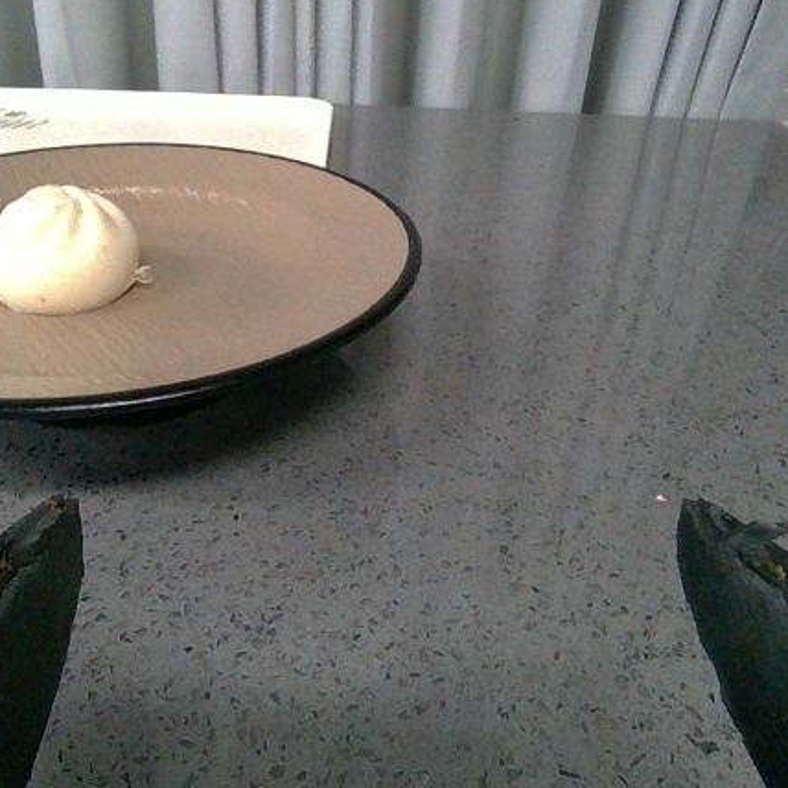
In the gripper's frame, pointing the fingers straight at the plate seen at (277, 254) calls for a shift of 2 cm to the left and 5 cm down.
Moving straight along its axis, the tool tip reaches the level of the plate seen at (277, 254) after 21 cm.
